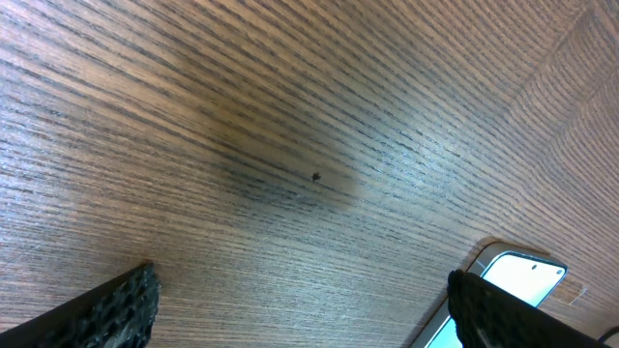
**Question:** The phone at pixel (523, 271) within 10 inches of the fingers' ends?
**Answer:** yes

